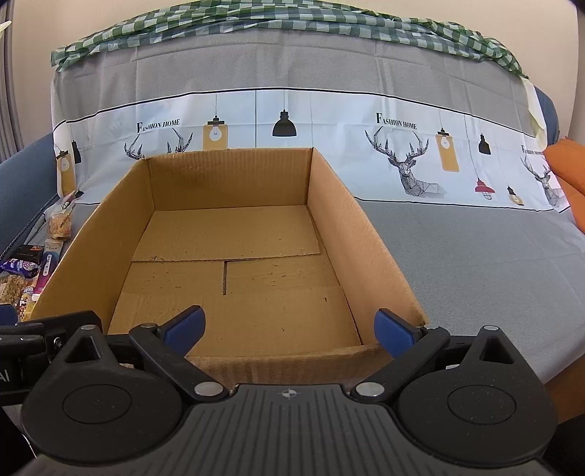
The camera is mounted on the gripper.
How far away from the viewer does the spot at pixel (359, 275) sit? 25.2cm
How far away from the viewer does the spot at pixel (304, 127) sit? 61.3cm
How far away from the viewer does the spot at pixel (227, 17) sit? 47.7cm
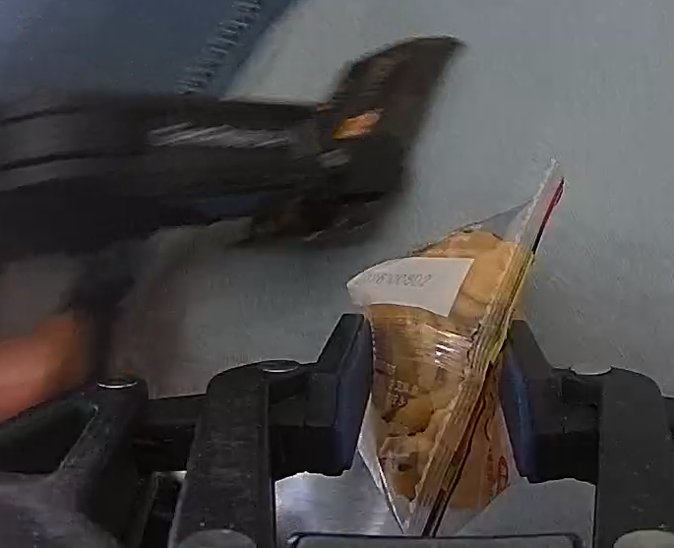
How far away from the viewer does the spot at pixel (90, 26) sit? 28.2cm
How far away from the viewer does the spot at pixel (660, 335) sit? 19.6cm
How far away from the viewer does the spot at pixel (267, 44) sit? 35.2cm
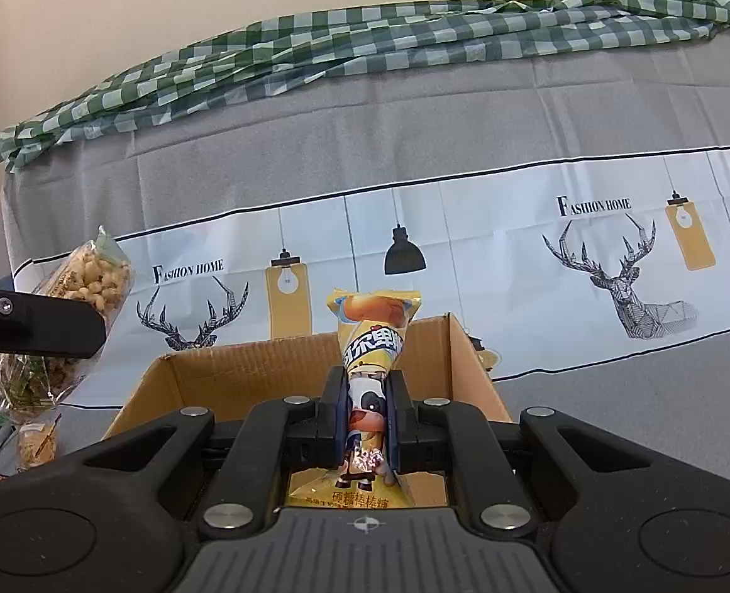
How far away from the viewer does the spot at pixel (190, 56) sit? 71.0cm
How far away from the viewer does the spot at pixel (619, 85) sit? 62.0cm
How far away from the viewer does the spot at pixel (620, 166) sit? 61.8cm
